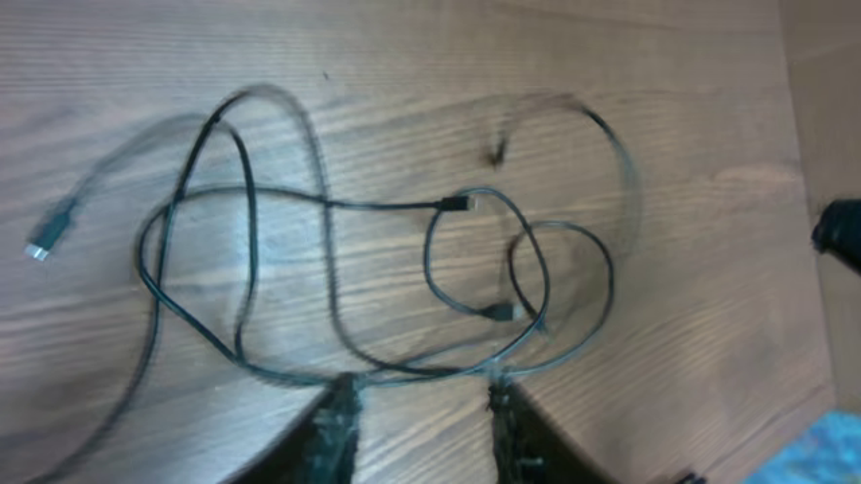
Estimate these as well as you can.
Side offset from my fingertips to the small plug near (503, 311)?
Right 7.0cm
Would the small plug near (503, 311) remain out ahead of the end effector after it moves 14cm forward?
Yes
